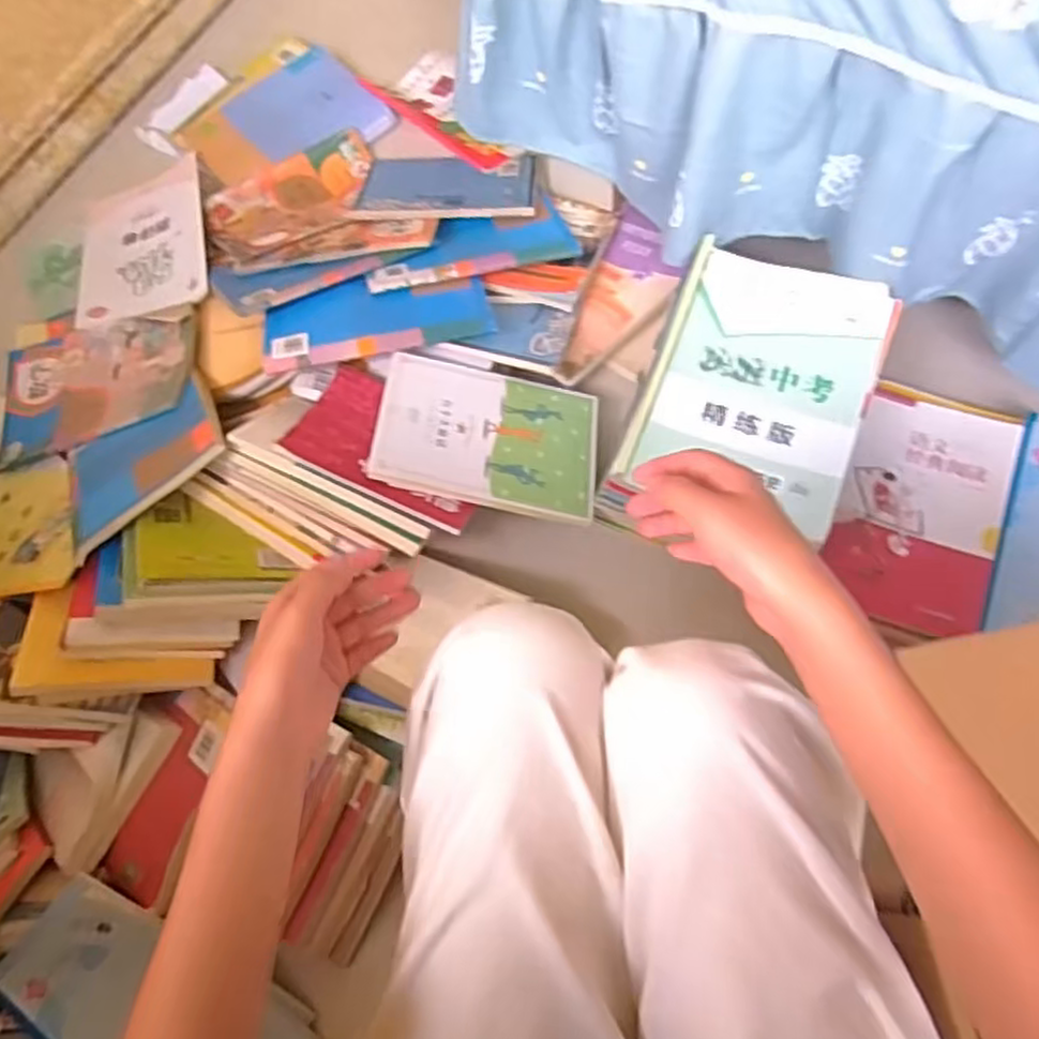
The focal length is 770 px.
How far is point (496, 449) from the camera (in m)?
0.824
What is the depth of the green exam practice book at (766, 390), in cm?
78.0
